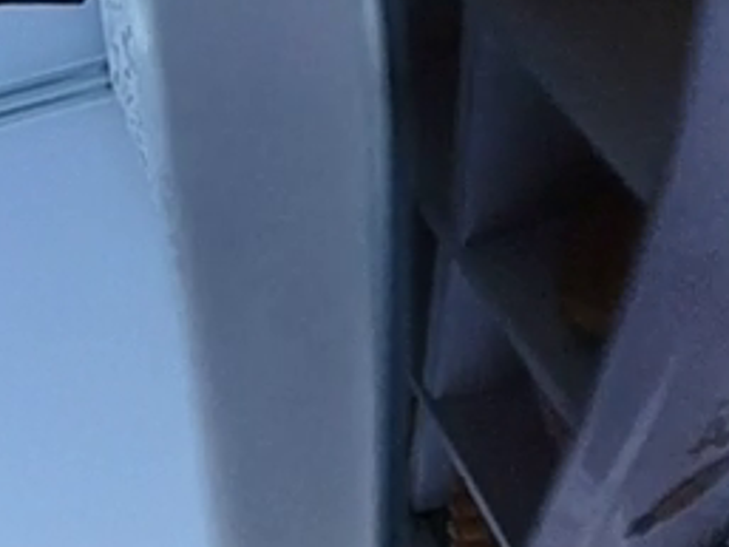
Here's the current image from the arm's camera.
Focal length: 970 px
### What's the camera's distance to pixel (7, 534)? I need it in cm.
75.4 cm

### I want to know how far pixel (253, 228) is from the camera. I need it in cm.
5.4 cm

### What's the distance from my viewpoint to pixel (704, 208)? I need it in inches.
3.6 in

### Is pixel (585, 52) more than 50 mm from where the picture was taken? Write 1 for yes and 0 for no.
1

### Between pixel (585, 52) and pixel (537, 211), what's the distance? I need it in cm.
4.1 cm

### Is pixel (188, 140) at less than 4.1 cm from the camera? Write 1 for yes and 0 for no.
0

